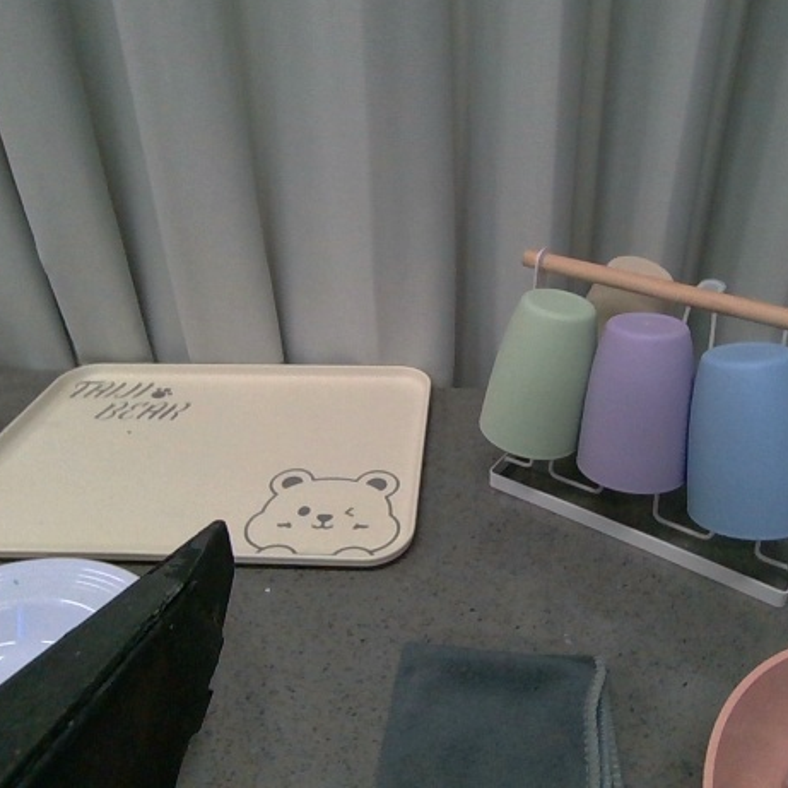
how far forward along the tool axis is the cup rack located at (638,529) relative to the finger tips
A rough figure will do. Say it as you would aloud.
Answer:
Twelve inches.
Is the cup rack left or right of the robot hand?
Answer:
Right.
